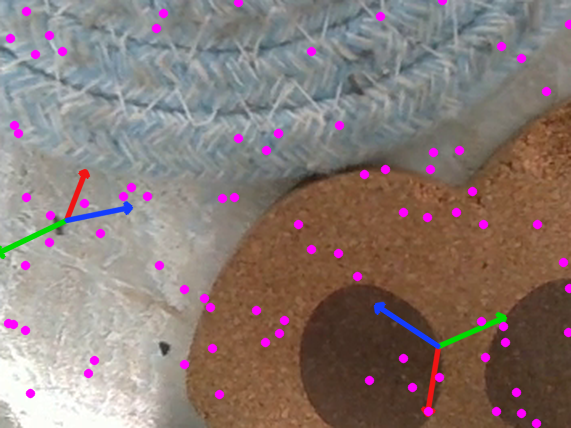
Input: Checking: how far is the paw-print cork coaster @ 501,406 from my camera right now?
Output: Roughly 3.4 inches
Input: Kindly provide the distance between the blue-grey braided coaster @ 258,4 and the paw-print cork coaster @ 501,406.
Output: Roughly 2.5 inches
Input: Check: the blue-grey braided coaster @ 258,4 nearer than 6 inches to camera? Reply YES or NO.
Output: YES
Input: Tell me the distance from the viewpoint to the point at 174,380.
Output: Roughly 3.7 inches
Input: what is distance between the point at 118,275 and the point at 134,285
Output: Roughly 0.1 inches
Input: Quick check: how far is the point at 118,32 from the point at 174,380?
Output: Roughly 1.9 inches
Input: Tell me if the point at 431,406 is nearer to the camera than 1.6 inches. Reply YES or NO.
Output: NO
